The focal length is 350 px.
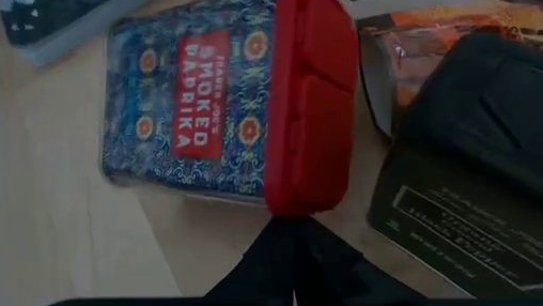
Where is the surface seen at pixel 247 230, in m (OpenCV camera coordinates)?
(-0.011, 0.035, 0.156)

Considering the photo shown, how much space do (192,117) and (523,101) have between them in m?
0.088

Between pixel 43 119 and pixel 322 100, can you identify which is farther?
pixel 43 119

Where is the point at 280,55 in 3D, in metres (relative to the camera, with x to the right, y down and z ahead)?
(0.002, -0.028, 0.099)

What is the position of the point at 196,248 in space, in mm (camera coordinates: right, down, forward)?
(-35, 44, 156)

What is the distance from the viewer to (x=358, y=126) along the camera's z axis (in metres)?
0.170

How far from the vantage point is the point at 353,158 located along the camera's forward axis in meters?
0.164

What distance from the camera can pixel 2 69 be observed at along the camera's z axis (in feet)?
0.758

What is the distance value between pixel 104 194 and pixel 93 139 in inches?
1.43

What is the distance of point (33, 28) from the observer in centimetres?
22.2

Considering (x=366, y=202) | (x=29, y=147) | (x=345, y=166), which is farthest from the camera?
(x=29, y=147)

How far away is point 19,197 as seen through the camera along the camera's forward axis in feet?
0.597

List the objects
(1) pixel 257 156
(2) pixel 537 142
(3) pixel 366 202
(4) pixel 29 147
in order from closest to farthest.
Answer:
(2) pixel 537 142 → (1) pixel 257 156 → (3) pixel 366 202 → (4) pixel 29 147

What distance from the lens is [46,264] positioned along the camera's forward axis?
162 millimetres

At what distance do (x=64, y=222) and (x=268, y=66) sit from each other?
0.140m

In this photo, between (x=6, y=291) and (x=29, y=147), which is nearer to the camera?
(x=6, y=291)

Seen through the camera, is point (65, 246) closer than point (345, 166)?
No

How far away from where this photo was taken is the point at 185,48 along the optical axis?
0.118m

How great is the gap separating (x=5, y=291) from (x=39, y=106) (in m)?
0.110

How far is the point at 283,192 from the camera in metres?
0.094

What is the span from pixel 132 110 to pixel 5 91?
0.510 feet

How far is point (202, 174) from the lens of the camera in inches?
4.26

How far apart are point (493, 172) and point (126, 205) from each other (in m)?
0.155
